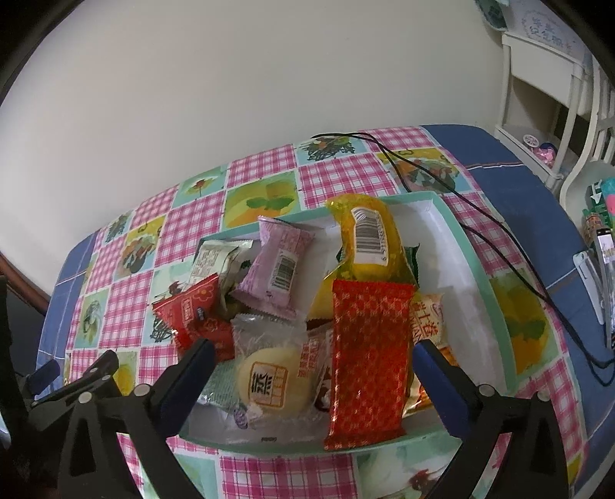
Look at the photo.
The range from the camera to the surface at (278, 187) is 33 centimetres.
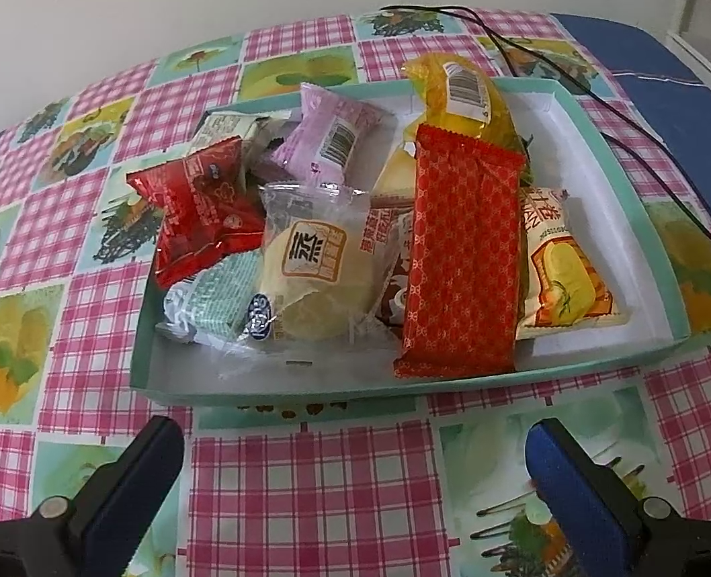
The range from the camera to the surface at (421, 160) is 19 centimetres.
